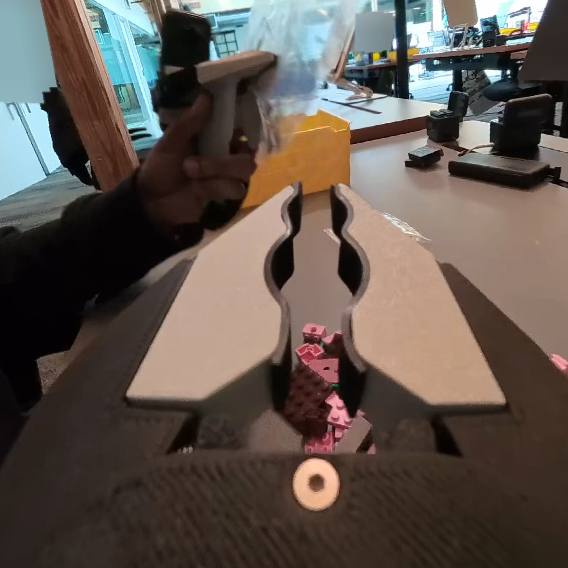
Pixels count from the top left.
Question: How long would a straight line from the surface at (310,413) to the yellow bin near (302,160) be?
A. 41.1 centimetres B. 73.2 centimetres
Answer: A. 41.1 centimetres

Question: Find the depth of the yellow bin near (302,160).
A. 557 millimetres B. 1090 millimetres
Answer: A. 557 millimetres

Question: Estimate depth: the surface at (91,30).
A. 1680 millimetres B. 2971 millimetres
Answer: A. 1680 millimetres

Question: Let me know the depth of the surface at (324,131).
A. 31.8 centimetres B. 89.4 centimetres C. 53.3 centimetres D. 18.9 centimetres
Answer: C. 53.3 centimetres

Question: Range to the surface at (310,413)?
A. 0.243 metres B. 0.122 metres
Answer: A. 0.243 metres

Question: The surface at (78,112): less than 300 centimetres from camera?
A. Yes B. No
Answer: A. Yes

